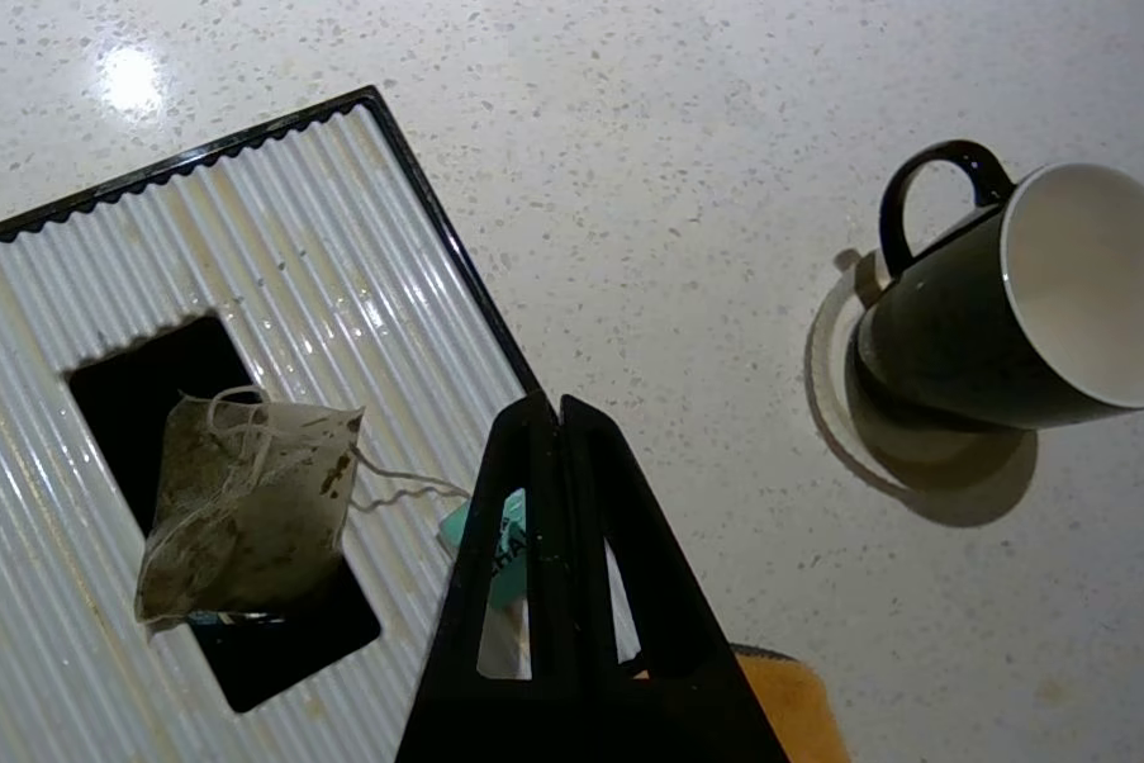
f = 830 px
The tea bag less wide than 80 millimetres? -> Yes
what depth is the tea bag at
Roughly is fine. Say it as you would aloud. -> One hundred forty millimetres
